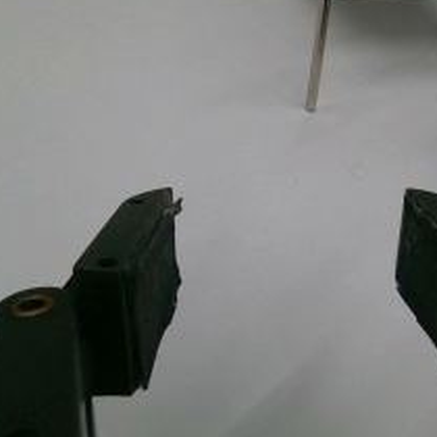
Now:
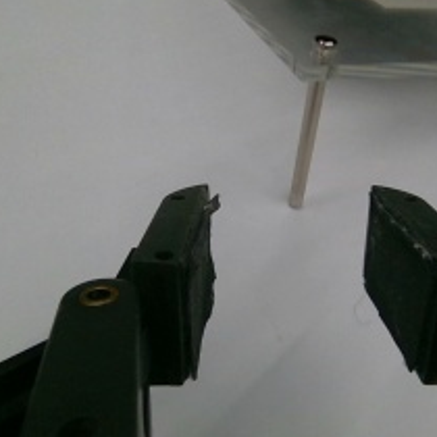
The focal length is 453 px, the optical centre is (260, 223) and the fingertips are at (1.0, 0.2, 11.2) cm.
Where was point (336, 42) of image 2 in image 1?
out of view
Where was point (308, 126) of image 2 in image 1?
[321, 35]
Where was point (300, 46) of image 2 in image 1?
out of view
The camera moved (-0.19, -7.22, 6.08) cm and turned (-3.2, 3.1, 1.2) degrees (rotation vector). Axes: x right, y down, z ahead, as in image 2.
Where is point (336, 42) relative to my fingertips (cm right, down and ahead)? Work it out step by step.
In image 1: out of view, so can't triangulate
Estimated depth ≈ 15.1 cm
Right of the camera = (x - centre x) × depth / focal length = (336 - 260) × 15.1 / 453 = 2.5 cm
Down from the camera = (y - centre y) × depth / focal length = (42 - 223) × 15.1 / 453 = -6.0 cm
Offset = (right, down, depth) - fingertips = (2.5, -6.0, 15.1) - (1.0, 0.2, 11.2) = (1.5, -6.2, 3.9) cm
Between the fingers? no
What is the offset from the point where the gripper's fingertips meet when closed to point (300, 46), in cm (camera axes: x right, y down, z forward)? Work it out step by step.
In image 1: out of view, so can't triangulate
Estimated depth ≈ 15.4 cm
Right of the camera = (x - centre x) × depth / focal length = (300 - 260) × 15.4 / 453 = 1.4 cm
Down from the camera = (y - centre y) × depth / focal length = (46 - 223) × 15.4 / 453 = -6.0 cm
Offset = (right, down, depth) - fingertips = (1.4, -6.0, 15.4) - (1.0, 0.2, 11.2) = (0.4, -6.2, 4.2) cm
Between the fingers? no
